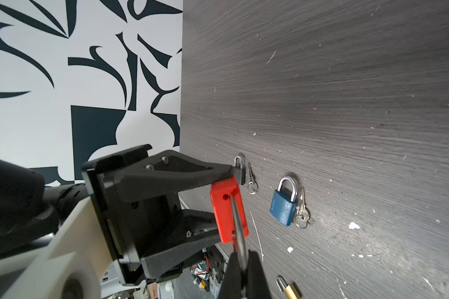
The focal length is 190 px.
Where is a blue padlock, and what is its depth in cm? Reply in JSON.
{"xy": [283, 203], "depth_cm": 26.8}
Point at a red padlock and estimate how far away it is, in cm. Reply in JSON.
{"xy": [224, 188], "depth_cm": 13.1}
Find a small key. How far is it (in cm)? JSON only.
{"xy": [253, 187], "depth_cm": 34.5}
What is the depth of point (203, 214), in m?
0.189
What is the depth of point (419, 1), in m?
0.159
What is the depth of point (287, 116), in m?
0.276
